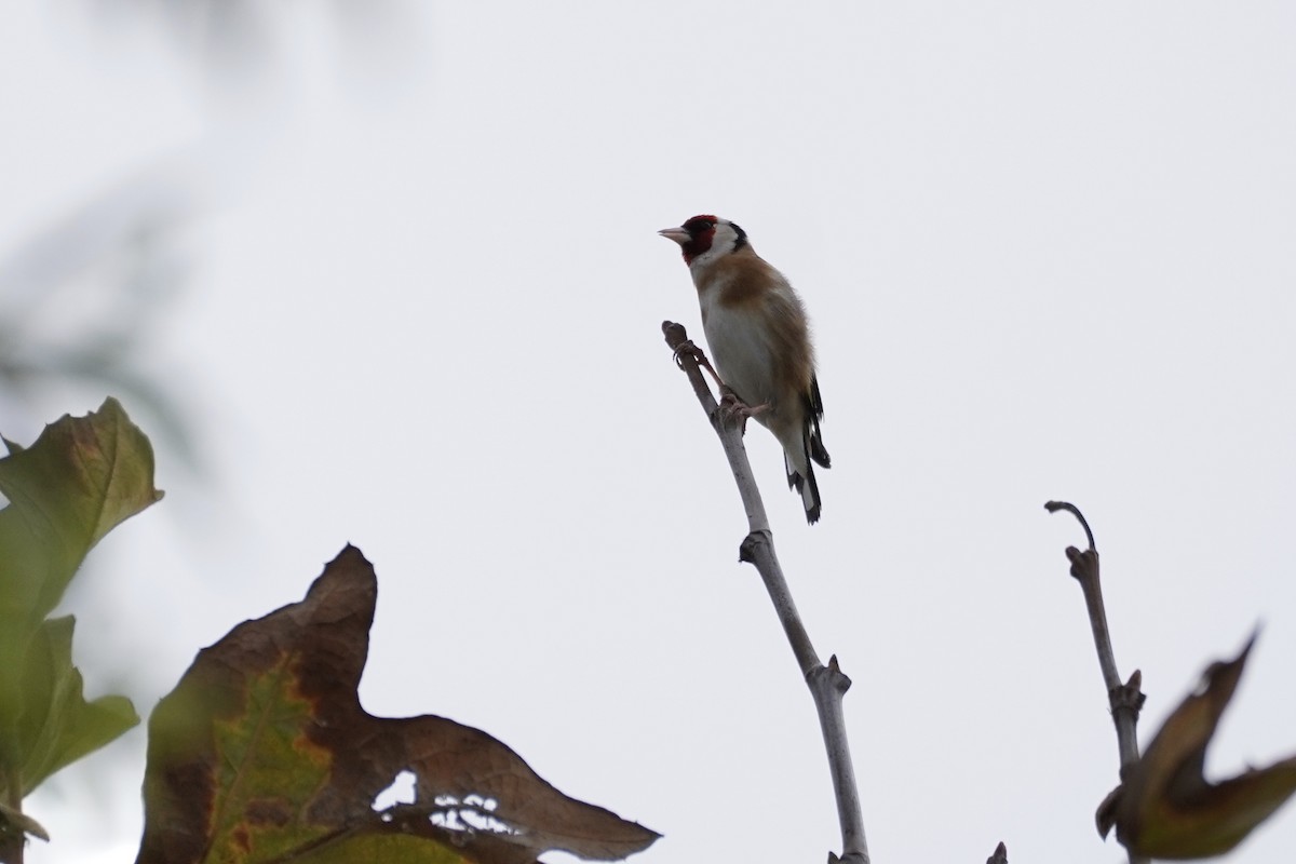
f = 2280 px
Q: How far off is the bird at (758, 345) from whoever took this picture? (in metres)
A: 0.832 m.
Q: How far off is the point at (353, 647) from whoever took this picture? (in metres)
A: 0.369 m.
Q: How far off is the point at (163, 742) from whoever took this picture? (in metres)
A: 0.366 m.
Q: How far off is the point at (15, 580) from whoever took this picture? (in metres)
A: 0.360 m.
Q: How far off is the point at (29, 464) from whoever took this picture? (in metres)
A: 0.364 m.
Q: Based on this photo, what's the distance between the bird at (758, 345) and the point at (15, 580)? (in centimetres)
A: 49.5 cm.
